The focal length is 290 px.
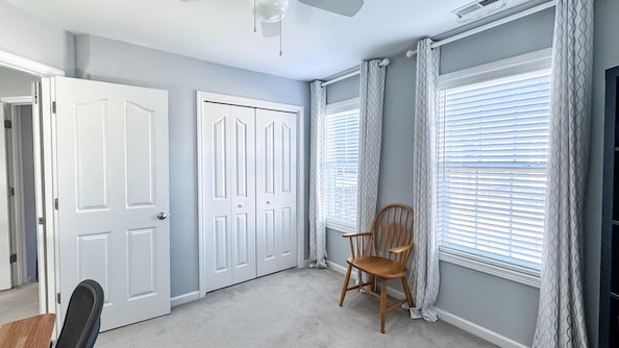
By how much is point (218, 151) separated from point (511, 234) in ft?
8.96

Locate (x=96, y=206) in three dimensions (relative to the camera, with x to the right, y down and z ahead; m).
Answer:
(-1.74, 0.27, 2.30)

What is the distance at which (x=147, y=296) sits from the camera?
2.51 meters

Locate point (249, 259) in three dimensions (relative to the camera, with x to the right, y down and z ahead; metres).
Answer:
(-0.71, 1.01, 3.37)

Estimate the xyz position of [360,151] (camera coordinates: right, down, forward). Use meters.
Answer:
(0.55, -0.25, 3.16)

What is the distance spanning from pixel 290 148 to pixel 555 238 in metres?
2.69

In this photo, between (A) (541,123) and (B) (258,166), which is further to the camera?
(B) (258,166)

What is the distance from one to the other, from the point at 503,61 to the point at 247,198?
2701 mm

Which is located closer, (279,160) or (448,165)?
(448,165)

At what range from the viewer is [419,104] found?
253cm

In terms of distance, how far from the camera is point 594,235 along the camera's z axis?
1784 millimetres

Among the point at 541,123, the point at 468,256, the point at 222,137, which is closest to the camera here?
the point at 541,123

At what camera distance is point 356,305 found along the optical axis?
9.14 ft

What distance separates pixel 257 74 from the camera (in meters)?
3.35

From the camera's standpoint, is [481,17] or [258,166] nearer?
[481,17]

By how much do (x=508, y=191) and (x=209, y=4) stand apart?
8.17 feet

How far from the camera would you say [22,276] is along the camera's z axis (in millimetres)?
3149

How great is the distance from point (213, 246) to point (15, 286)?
2233 mm

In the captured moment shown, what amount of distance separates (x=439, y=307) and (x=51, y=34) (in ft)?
12.7

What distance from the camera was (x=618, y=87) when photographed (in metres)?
1.44

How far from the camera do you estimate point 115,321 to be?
235cm

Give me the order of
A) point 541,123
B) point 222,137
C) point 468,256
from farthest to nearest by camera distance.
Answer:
point 222,137 > point 468,256 > point 541,123

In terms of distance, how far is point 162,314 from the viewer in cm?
258
